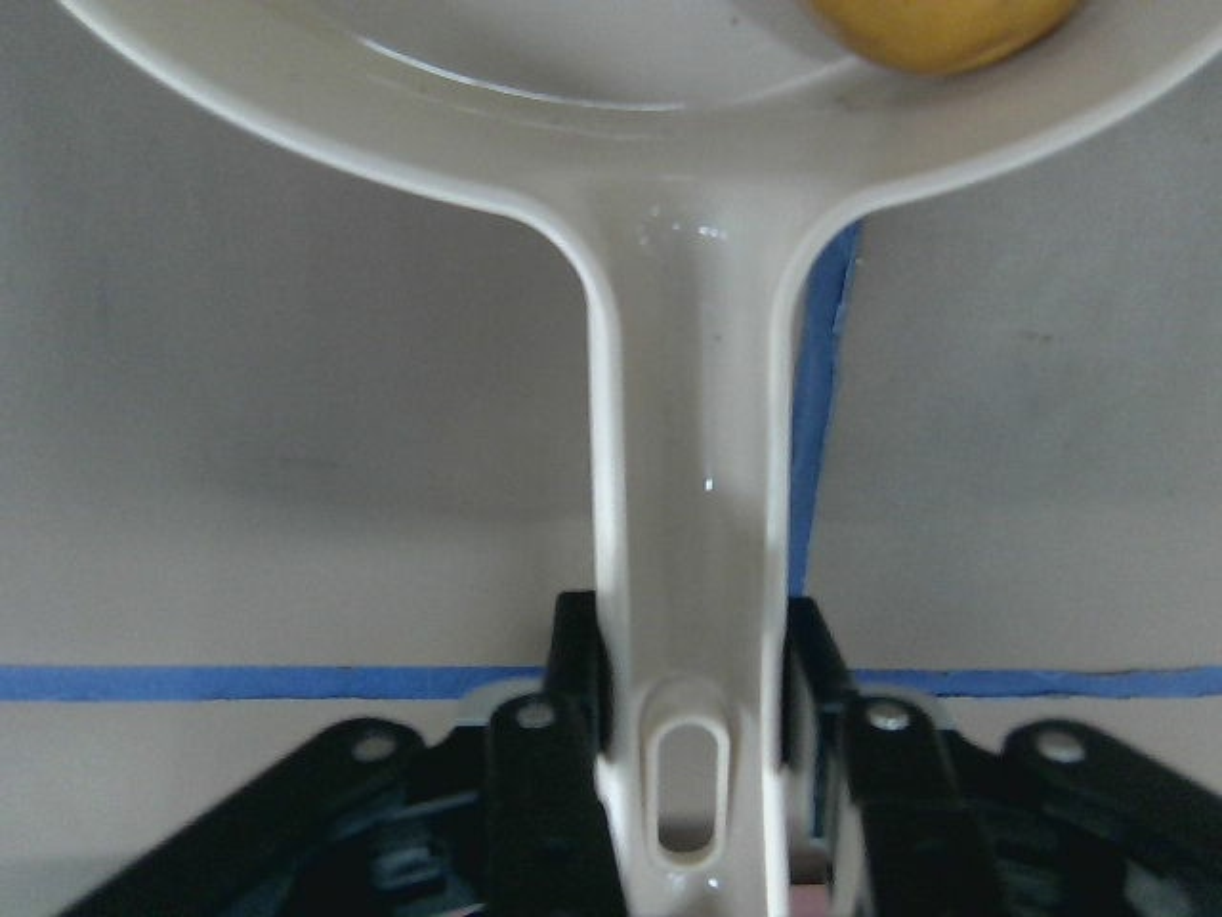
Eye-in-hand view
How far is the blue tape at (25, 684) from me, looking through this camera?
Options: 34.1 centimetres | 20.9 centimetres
20.9 centimetres
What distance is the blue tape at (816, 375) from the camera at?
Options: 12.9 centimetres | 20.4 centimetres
20.4 centimetres
